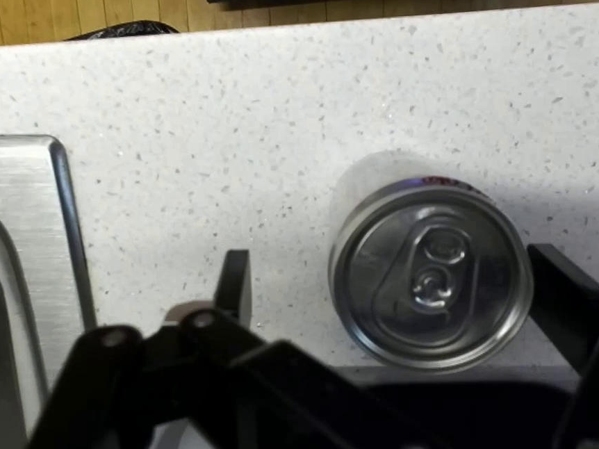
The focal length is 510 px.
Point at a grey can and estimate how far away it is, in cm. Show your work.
Location: (430, 279)
Opposite edges: (329, 258), (530, 267)
Span in pixels = √((530 - 329)² + (267 - 258)²) = 201 px
Actual span ≈ 5.5 cm
Depth = focal length × actual span / span in pixels = 510 × 5.5 / 201 = 14.0 cm
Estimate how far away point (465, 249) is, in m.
0.138
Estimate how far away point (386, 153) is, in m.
0.228
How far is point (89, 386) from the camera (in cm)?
9.4
